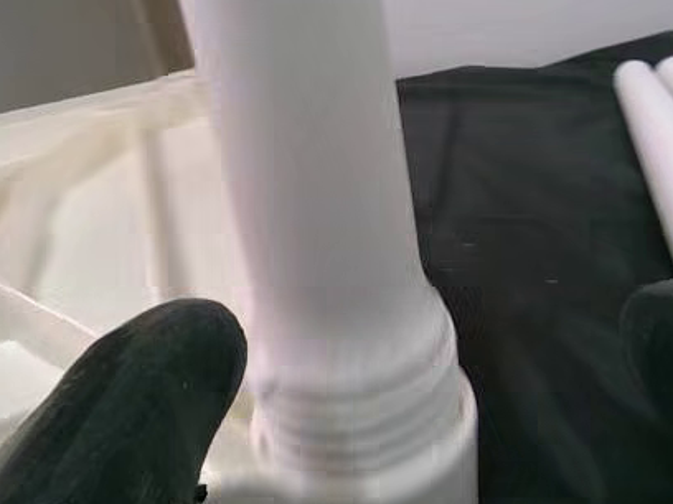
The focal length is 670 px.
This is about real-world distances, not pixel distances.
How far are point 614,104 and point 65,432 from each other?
487mm

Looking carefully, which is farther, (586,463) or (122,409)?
(586,463)

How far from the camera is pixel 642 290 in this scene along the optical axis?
0.311 feet

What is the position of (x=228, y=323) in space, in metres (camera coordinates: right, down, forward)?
(-0.016, 0.011, 0.100)

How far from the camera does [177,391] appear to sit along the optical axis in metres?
0.079

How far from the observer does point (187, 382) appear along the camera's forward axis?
82mm

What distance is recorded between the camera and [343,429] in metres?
0.134

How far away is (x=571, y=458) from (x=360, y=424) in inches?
2.47

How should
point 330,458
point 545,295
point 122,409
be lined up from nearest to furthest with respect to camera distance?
point 122,409 → point 330,458 → point 545,295

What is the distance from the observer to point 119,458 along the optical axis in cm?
6.6

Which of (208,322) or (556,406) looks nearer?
(208,322)

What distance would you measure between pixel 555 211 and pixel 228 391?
9.78 inches

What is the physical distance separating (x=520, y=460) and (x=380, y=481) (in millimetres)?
45

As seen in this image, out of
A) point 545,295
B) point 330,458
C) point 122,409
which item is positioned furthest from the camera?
point 545,295

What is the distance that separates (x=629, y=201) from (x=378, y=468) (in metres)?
0.226

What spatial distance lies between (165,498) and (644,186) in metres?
0.309

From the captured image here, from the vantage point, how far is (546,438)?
0.558ft

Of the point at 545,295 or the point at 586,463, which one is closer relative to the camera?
the point at 586,463

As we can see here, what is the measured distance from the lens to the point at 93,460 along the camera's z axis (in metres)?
0.063

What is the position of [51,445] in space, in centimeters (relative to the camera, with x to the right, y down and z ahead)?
(-2.6, 1.8, 6.3)

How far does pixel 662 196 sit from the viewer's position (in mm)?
282

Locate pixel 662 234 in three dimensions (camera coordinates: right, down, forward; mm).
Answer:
(136, -7, 271)

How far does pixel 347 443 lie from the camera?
0.135 meters
